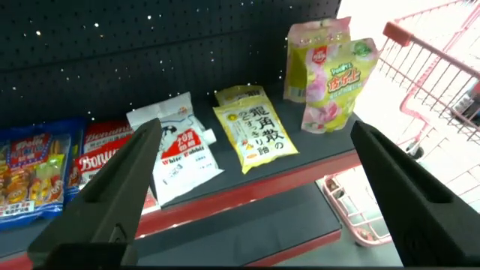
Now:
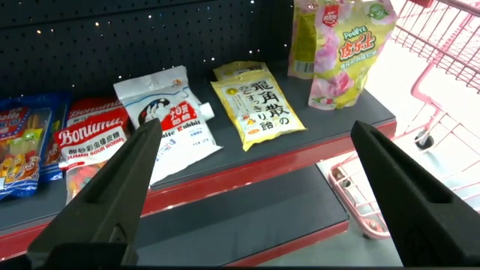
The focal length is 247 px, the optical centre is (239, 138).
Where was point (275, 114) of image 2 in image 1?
[271, 139]
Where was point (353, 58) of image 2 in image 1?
[340, 90]
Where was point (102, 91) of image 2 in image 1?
[114, 115]
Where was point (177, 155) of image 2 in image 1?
[184, 179]
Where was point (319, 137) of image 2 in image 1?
[310, 160]
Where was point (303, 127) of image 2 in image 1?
[296, 151]
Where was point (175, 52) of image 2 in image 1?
[180, 80]
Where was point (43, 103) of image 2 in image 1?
[63, 130]
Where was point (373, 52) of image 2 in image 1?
[358, 84]
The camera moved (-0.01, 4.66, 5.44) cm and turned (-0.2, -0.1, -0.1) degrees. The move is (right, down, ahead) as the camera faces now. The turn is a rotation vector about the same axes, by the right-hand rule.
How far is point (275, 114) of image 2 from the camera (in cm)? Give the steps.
Match in image 1: (271, 139)
Lens distortion: small
With the camera's turn undone = (271, 139) rotated by (0.2, 0.1, 0.1) degrees = (271, 138)
Shift in y = 138 - 114 = 24 px
Pixels from centre = 138 - 138 = 0 px
Depth = (focal length · move down - pixels from centre · move ahead) / shift = (247 · 4.66 - 0 · 5.44) / 24 = (1151.02 - 0) / 24 = 1151.02 / 24 = 48.0 cm
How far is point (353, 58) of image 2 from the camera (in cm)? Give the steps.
Match in image 1: (340, 90)
Lens distortion: small
With the camera's turn undone = (340, 90) rotated by (0.2, 0.1, 0.1) degrees = (341, 89)
Shift in y = 89 - 58 = 31 px
Pixels from centre = 89 - 138 = -49 px
Depth = (focal length · move down - pixels from centre · move ahead) / shift = (247 · 4.66 - (-49) · 5.44) / 31 = (1151.02 - (-266.56)) / 31 = 1417.58 / 31 = 45.7 cm
